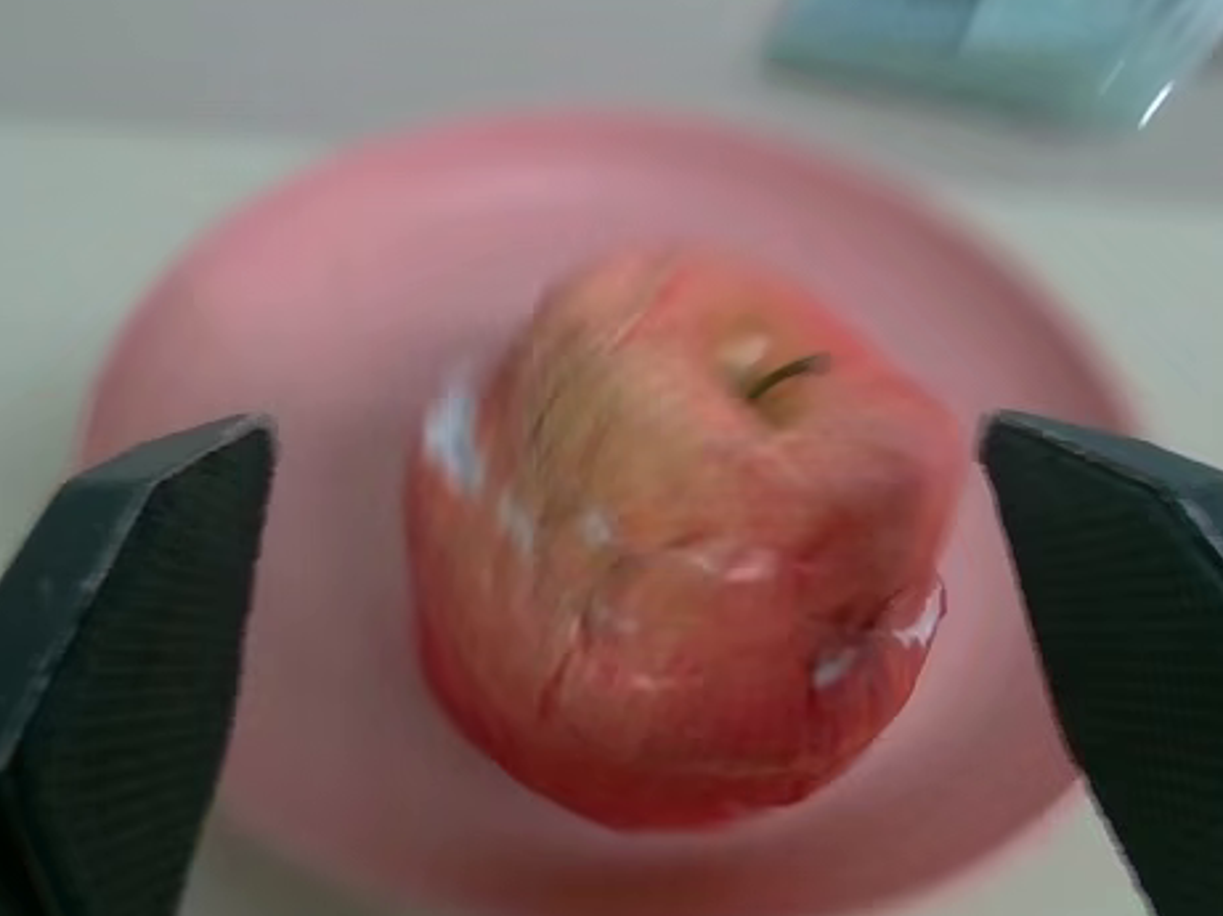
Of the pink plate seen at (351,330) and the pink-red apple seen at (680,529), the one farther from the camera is the pink plate.
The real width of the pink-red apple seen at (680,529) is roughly 7.3 cm.
